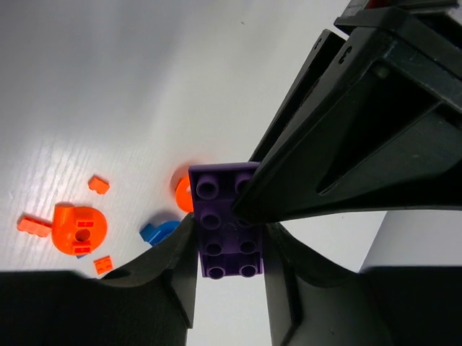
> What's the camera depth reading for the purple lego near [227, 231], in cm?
13.0
